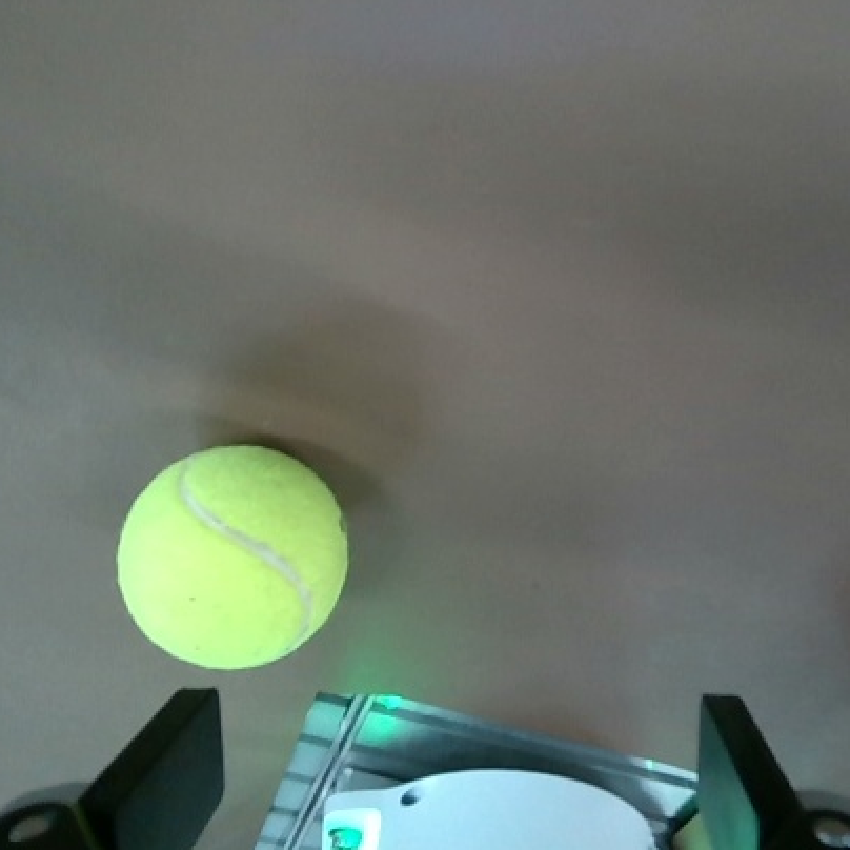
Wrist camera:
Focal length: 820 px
Query: Is the tennis ball near (236, 558) less than 0.03 m wide from edge to edge?
Result: no
Query: Which way does the tennis ball near (236, 558) need to move, left or right, to be horizontally centred in the photo?
Result: right
